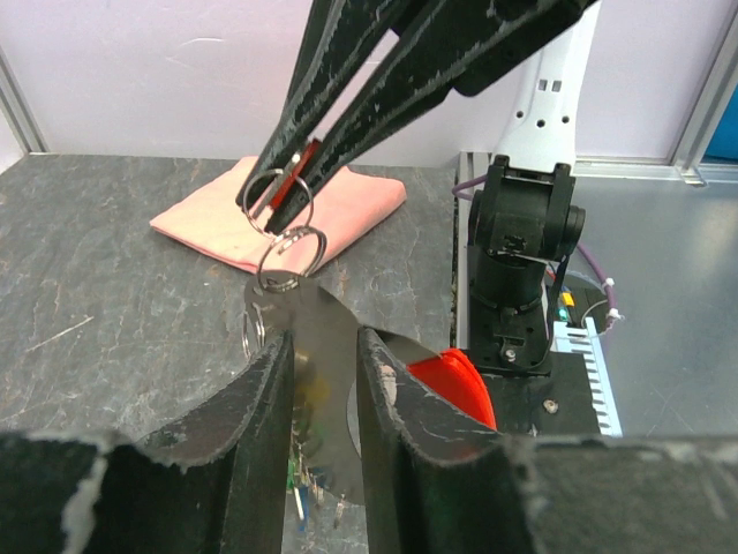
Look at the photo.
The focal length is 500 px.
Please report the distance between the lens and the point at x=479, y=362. about 17.5 inches
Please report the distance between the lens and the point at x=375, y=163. about 30.3 inches
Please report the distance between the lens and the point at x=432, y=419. about 3.3 inches
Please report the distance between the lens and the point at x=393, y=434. about 3.0 inches
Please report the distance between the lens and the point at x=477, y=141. about 29.1 inches
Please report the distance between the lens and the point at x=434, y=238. about 23.5 inches
